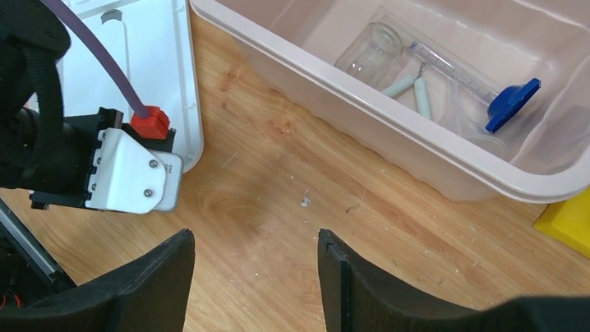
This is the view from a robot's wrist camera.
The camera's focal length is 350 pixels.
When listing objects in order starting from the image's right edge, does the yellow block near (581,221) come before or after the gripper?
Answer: before
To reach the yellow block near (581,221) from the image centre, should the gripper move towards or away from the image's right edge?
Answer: towards
